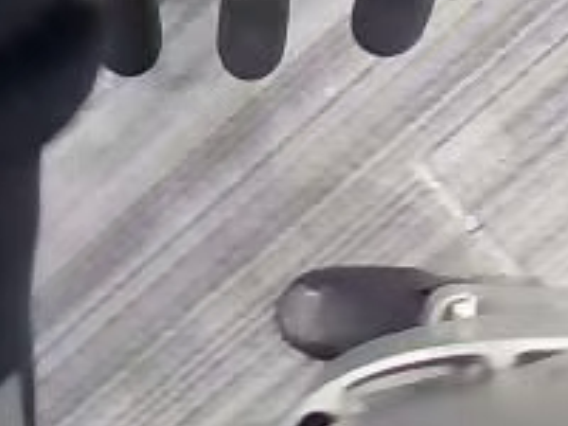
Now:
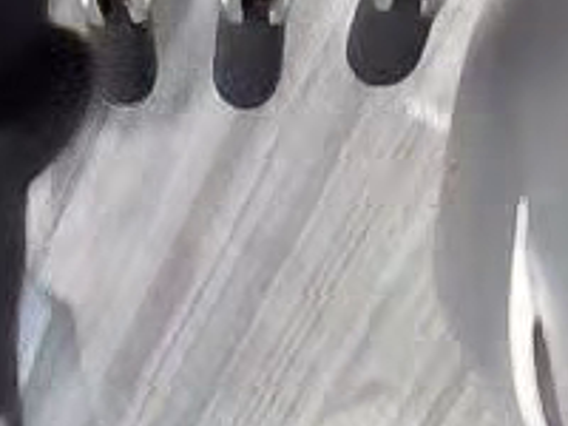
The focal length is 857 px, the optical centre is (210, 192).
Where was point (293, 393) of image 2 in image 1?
[204, 398]
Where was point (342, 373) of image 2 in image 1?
[260, 394]
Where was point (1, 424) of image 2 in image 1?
on the gripper
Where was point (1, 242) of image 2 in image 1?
on the gripper
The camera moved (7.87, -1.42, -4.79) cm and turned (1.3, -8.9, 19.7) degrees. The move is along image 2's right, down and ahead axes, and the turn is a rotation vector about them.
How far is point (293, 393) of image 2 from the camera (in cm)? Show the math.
In image 1: (204, 398)
Lens distortion: small
Corrected for the turn = (204, 398) rotated by (-1.3, 8.9, -19.7) degrees = (411, 389)
Shift in x = 411 − 293 = 118 px
Pixels from centre = 411 − 210 = 201 px
Depth = (focal length × move right − pixels from centre × move ahead) ÷ shift = (857 × 7.87 − 201 × (-4.79)) ÷ 118 = (6744.59 − (-962.79)) ÷ 118 = 7707.38 ÷ 118 = 65.3 cm
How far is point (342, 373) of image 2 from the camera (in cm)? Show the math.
In image 1: (260, 394)
Lens distortion: small
Corrected for the turn = (260, 394) rotated by (-1.3, 8.9, -19.7) degrees = (465, 367)
Shift in x = 465 − 342 = 123 px
Pixels from centre = 465 − 210 = 255 px
Depth = (focal length × move right − pixels from centre × move ahead) ÷ shift = (857 × 7.87 − 255 × (-4.79)) ÷ 123 = (6744.59 − (-1221.45)) ÷ 123 = 7966.04 ÷ 123 = 64.8 cm
